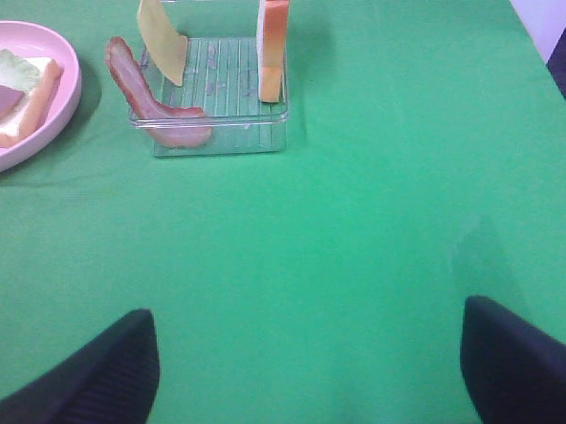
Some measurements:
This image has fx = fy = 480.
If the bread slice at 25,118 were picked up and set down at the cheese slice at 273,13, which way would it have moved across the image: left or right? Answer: right
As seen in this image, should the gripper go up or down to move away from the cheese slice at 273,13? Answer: down
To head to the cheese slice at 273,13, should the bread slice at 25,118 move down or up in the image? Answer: up
